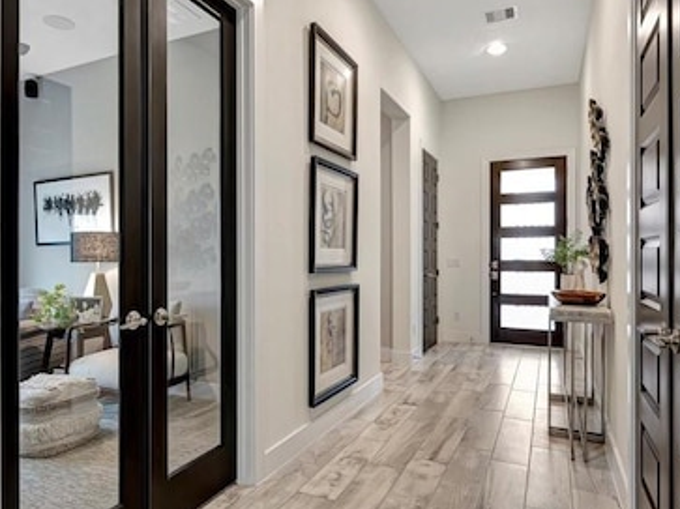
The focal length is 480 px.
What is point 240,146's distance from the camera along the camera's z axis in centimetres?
220

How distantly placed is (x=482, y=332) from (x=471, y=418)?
3.00 m

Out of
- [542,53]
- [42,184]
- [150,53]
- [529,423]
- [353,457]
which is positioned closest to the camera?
[42,184]

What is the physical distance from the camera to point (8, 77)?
127 cm

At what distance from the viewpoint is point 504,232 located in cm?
614

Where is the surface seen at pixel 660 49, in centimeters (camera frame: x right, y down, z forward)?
(98, -63, 157)

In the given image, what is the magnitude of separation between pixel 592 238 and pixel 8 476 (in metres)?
3.19

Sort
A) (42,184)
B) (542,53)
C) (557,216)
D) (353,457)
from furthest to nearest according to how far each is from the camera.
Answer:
(557,216)
(542,53)
(353,457)
(42,184)

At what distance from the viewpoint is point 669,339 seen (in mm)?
1355

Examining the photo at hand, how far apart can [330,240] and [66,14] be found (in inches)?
72.4

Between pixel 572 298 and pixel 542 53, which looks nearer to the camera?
pixel 572 298

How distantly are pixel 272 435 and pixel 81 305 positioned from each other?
4.07 ft

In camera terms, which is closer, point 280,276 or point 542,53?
point 280,276

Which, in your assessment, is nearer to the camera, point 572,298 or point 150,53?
point 150,53

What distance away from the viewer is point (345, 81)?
3.24 m

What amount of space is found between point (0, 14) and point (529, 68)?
520 centimetres

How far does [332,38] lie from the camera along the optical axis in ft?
10.3

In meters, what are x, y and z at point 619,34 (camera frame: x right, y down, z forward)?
(1.33, -1.05, 2.42)

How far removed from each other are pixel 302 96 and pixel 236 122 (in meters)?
0.61

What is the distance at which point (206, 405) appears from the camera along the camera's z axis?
2.09 meters

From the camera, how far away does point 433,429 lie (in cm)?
308

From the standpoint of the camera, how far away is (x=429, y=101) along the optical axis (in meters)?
5.79

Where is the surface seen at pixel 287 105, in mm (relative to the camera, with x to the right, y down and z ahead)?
(-281, -777, 2538)
